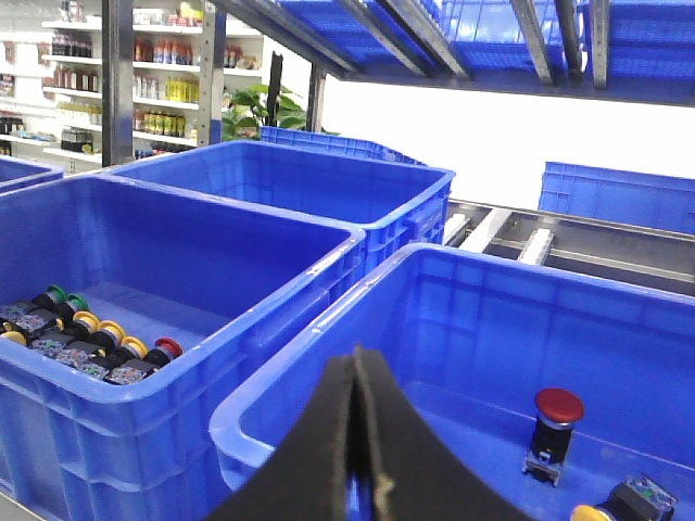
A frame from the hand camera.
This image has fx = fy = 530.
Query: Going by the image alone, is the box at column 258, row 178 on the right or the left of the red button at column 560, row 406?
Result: left
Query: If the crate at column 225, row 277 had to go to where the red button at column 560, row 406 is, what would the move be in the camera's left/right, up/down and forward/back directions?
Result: right: 32.6 cm, down: 9.4 cm and back: 22.4 cm
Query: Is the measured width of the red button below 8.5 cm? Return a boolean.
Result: true
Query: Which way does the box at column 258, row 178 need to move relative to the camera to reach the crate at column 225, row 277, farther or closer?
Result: closer
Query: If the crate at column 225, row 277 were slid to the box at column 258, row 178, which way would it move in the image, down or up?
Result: up
